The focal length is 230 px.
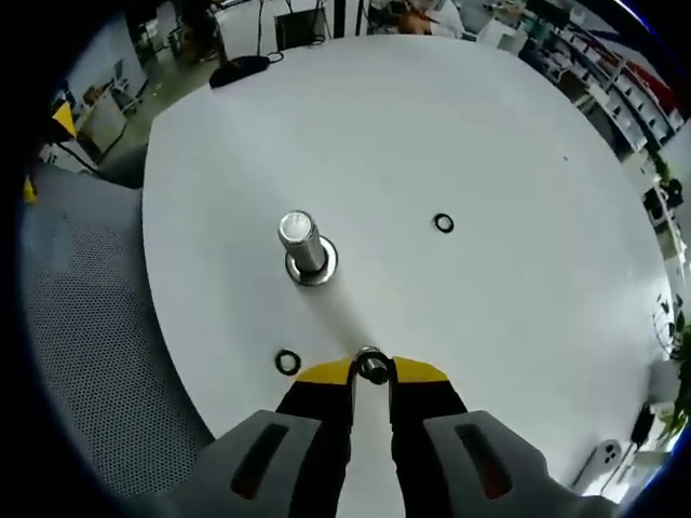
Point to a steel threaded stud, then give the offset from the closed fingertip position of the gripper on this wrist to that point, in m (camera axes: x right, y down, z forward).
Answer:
(301, 243), offset (-0.039, -0.063, -0.023)

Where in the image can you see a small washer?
(374,367)

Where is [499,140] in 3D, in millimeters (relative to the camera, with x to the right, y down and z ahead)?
(188, -162, 237)

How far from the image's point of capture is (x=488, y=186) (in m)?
0.208

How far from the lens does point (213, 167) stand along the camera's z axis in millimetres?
195

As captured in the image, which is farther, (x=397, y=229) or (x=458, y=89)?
(x=458, y=89)

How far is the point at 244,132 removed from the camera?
0.698ft

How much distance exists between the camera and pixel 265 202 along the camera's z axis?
0.605ft

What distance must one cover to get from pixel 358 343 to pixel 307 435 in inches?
4.23

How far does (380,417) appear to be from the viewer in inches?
5.43

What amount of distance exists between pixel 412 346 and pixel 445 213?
0.118 metres

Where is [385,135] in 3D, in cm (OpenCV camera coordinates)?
(2.7, -13.3, 21.8)

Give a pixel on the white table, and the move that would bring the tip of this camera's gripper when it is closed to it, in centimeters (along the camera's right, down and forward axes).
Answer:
(486, 128), offset (16.2, -23.6, 11.5)

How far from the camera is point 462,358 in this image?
0.154 meters

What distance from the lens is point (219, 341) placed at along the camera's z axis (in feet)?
0.479

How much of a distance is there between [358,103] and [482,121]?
17.5 centimetres

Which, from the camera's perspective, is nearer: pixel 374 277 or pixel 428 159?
pixel 374 277

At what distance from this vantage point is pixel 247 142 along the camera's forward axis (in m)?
0.207

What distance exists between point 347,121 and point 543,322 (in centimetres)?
29.7

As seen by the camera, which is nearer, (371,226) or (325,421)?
(325,421)
